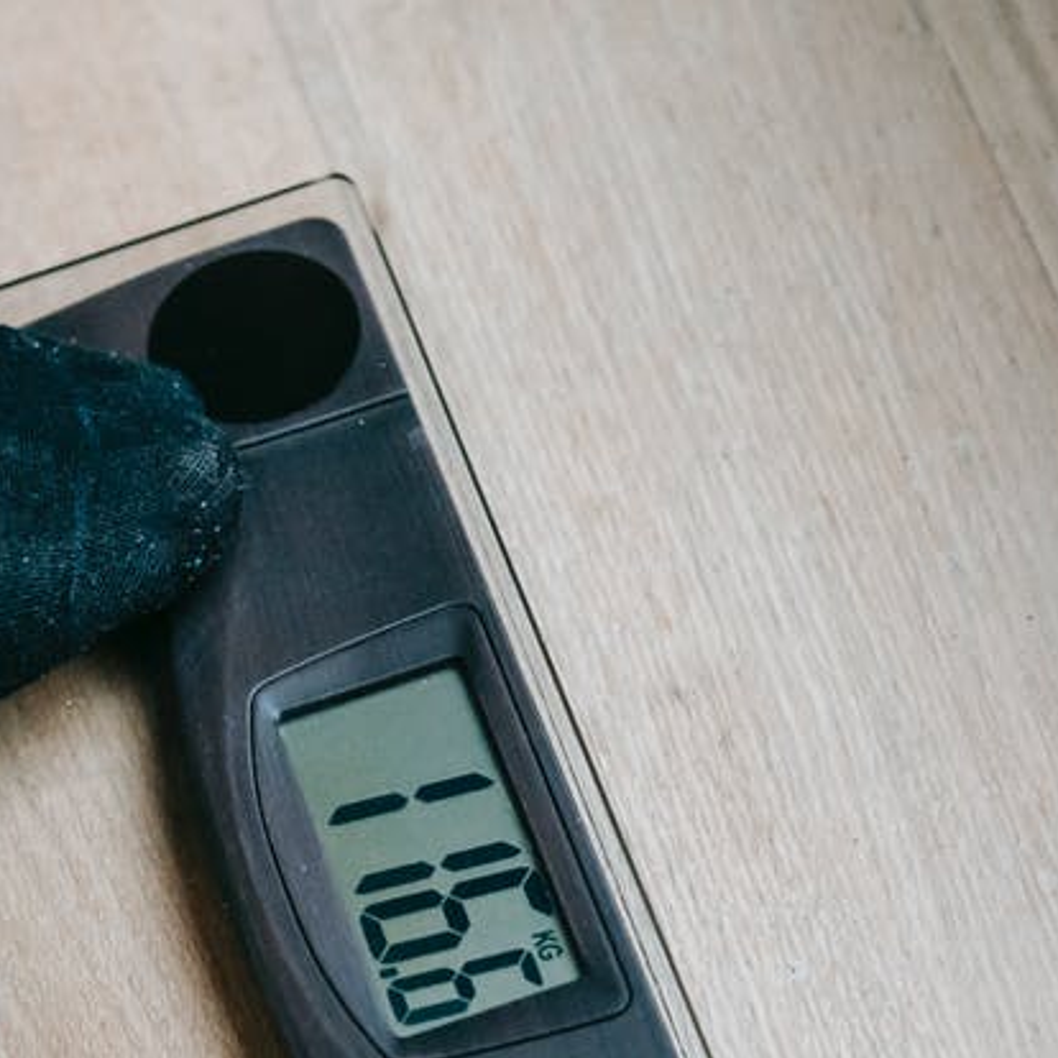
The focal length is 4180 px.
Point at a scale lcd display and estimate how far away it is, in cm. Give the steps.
Location: (428, 852)
Edge pixels: (361, 696), (494, 1010)
Apparent span = √((494 - 361)² + (1010 - 696)²) = 341 px
Actual span ≈ 7.1 cm
Distance = focal length × actual span / apparent span = 4180 × 7.1 / 341 = 87.0 cm
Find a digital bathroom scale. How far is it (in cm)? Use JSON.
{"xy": [443, 854], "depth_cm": 86.1}
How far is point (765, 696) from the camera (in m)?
0.893
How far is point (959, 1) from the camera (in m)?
0.957
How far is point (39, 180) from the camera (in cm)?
94.3
